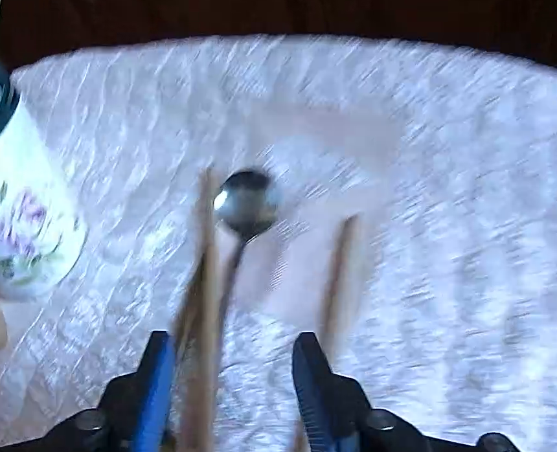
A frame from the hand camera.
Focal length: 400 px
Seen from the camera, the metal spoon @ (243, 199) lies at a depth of 227mm.
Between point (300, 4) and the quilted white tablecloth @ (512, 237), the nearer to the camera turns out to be the quilted white tablecloth @ (512, 237).
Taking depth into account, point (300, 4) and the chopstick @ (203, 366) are 569mm apart.
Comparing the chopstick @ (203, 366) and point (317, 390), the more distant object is the chopstick @ (203, 366).
